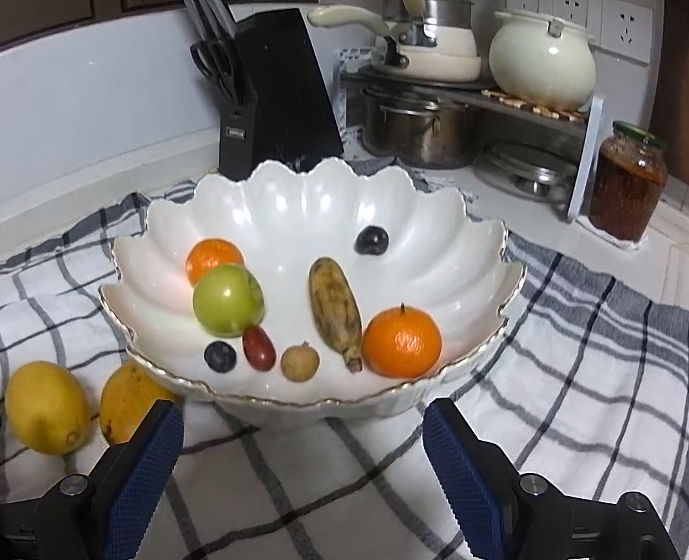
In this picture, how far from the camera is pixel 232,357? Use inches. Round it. about 9 inches
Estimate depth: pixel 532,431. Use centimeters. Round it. about 22 centimeters
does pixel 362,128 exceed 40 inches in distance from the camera no
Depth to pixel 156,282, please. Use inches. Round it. about 11 inches
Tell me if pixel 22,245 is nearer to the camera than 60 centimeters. yes
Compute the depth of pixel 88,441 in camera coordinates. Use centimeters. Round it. about 19 centimeters
